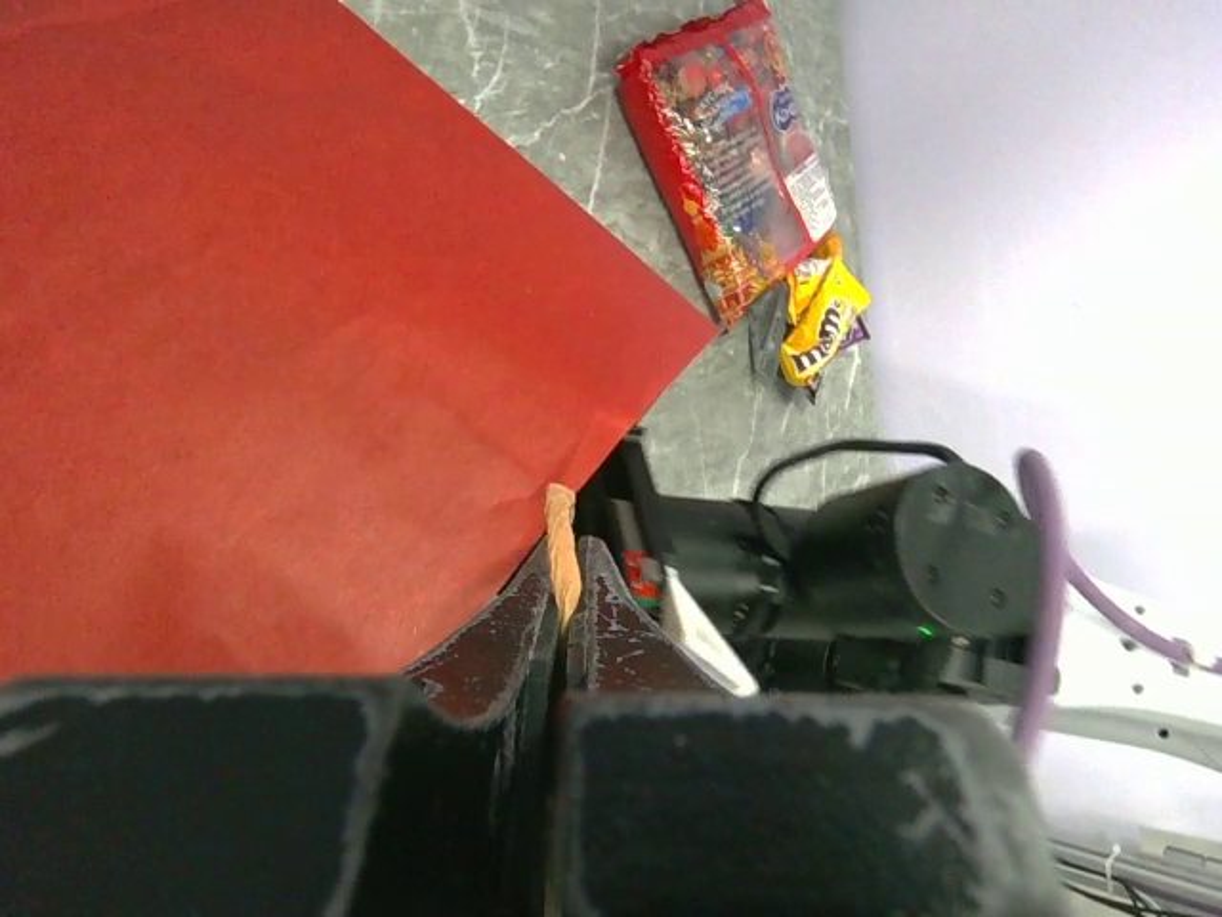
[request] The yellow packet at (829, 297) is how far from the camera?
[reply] 26.4 in
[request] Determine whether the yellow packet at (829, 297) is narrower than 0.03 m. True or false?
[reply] false
